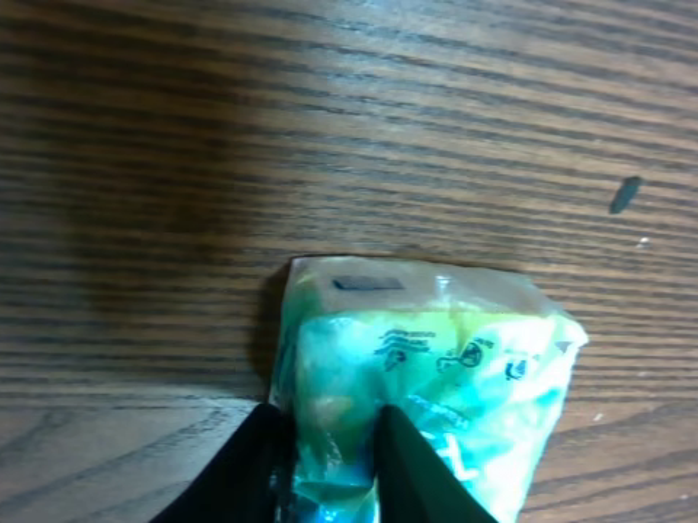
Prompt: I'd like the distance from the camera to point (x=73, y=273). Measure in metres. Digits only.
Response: 0.083

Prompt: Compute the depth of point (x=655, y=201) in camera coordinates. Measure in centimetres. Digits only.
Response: 10.5

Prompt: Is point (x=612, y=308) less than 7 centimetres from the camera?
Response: no

